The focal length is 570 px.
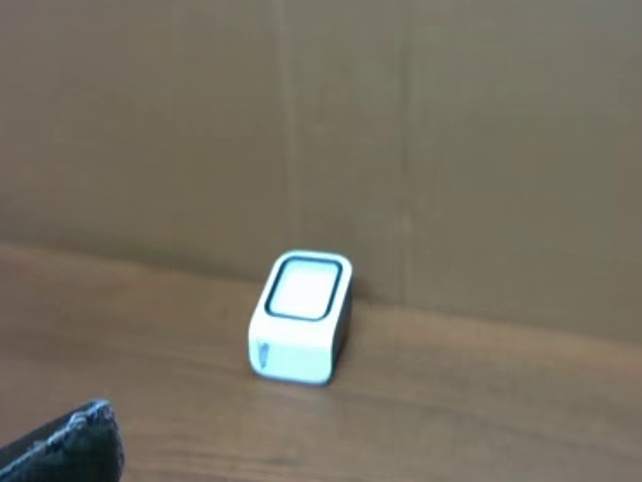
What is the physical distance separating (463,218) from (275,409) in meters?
0.286

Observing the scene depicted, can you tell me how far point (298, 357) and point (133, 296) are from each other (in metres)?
0.290

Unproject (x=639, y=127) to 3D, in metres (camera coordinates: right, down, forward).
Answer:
(0.306, -0.109, 0.505)

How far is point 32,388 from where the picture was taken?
2.065 feet

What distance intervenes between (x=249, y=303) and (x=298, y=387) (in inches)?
6.89

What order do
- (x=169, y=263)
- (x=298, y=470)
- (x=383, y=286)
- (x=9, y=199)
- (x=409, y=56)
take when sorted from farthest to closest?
(x=9, y=199)
(x=169, y=263)
(x=383, y=286)
(x=409, y=56)
(x=298, y=470)

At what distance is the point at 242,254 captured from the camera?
0.785m

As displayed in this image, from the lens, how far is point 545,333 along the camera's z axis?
2.088ft

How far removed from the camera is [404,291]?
2.313 feet

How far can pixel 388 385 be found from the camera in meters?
0.585

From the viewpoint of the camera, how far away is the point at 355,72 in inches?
23.53

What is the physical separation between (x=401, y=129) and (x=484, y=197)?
118mm

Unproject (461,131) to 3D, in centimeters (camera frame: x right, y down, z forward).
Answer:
(14.9, -11.6, 58.0)

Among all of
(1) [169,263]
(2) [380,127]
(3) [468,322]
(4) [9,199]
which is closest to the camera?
(2) [380,127]

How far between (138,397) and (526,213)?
44.9 centimetres

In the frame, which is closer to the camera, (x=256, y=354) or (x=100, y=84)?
(x=256, y=354)

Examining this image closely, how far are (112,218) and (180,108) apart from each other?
0.230 meters

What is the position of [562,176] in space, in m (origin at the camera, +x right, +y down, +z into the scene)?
(0.251, -0.067, 0.558)

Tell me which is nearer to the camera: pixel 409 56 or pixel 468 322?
pixel 409 56

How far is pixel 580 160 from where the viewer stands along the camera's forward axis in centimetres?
54.4

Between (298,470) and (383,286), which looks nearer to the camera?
(298,470)

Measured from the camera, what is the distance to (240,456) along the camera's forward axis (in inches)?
20.57

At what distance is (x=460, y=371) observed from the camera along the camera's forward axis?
594mm
